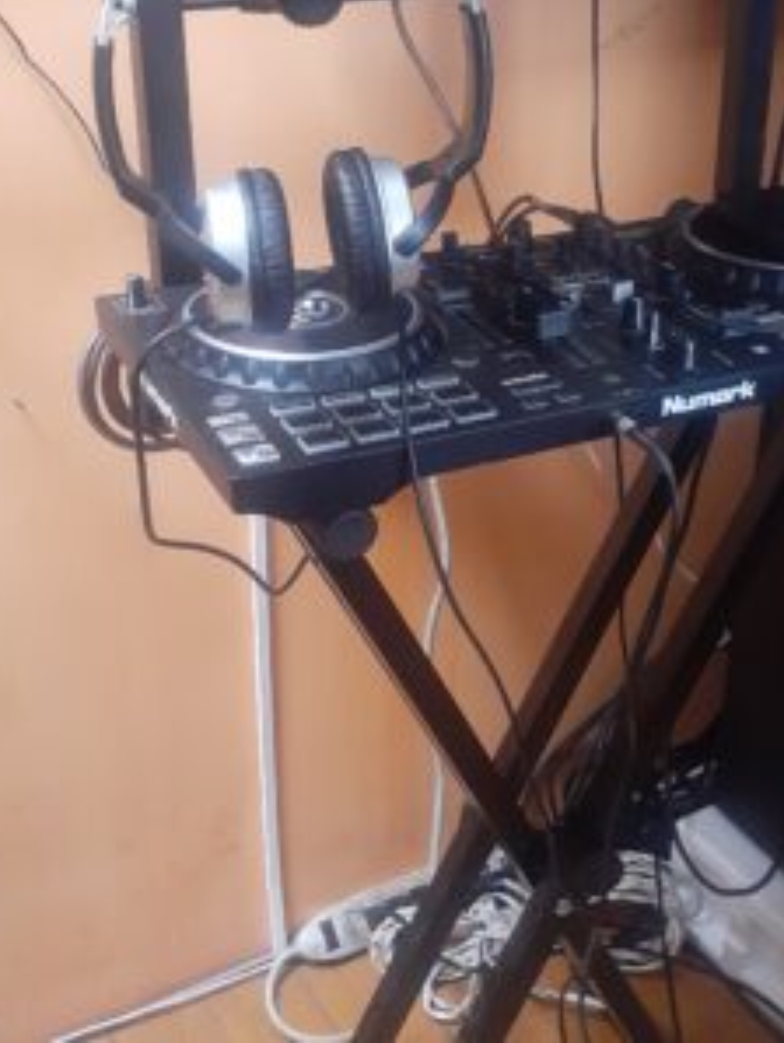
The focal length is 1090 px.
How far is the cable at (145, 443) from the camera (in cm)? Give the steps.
Endpoints: (143, 346), (284, 596)
Real size ~ 16.0 cm
Size in the image = sqrt((284 - 143)**2 + (596 - 346)**2) = 287 px
Depth = focal length * real size / size in the image = 1090 * 16.0 / 287 = 60.8 cm
